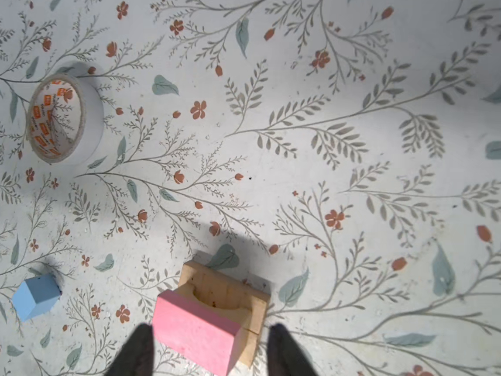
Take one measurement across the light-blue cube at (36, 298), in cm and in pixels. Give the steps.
Real size ≈ 3.8 cm
Opposite edges: (28, 279), (43, 313)
Apparent size = sqrt((43 - 28)^2 + (313 - 279)^2) = 37 px
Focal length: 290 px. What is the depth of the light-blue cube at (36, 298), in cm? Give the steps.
Distance = focal length * real size / apparent size = 290 * 3.8 / 37 = 29.8 cm
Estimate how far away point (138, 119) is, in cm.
29.5
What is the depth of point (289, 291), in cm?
22.7
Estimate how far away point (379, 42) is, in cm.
21.0
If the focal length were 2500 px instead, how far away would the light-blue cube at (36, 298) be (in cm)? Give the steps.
Distance = focal length * real size / apparent size = 2500 * 3.8 / 37 = 256.8 cm
